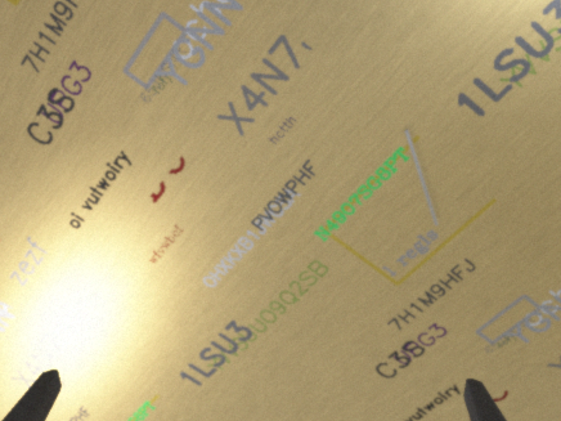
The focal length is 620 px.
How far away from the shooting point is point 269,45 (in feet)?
1.29

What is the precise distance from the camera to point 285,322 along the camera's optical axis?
0.51m

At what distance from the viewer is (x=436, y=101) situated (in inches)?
15.81

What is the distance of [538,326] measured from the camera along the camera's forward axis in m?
0.48

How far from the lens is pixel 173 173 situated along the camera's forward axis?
0.45 meters

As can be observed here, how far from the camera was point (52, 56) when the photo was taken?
411 millimetres

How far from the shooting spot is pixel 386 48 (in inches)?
15.26

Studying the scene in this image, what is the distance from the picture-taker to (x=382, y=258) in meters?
0.47

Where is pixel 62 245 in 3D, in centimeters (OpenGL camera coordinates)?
(-17.0, -2.7, -48.7)

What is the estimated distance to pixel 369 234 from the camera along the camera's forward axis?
17.97 inches
